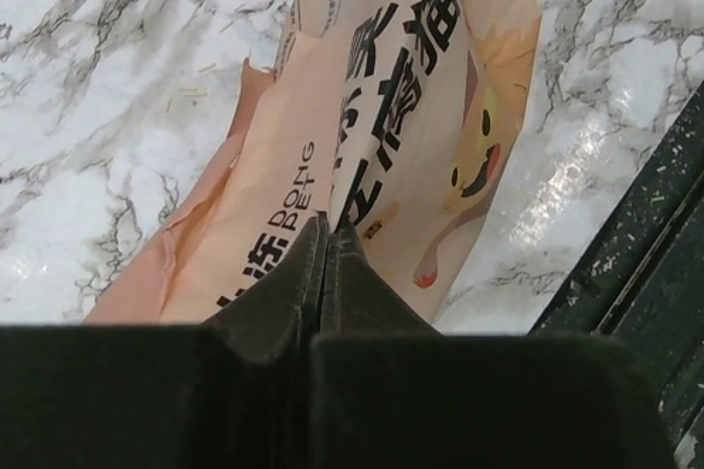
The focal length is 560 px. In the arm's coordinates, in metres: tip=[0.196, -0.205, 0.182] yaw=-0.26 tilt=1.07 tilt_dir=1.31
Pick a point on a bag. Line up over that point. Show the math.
Bag: at (394, 98)
Where the gripper would land: (347, 252)
Offset right in the image ≈ 0.017 m
Offset up in the image ≈ 0.037 m
Image right, in the arm's axes = (cos(yaw), sin(yaw)) = (cos(-0.26), sin(-0.26)) = (0.966, -0.257)
Image up, in the arm's axes = (-sin(yaw), cos(yaw)) = (0.257, 0.966)
Move = offset right · image right + offset up · image up = 0.017 · (0.966, -0.257) + 0.037 · (0.257, 0.966) = (0.026, 0.031) m
Goal = tip + move = (0.196, -0.205) + (0.026, 0.031) = (0.222, -0.174) m
Distance to move = √(0.026² + 0.031²) = 0.040 m
Lined up before the move (within 0.02 m)? 0.040 ≥ 0.02, so no
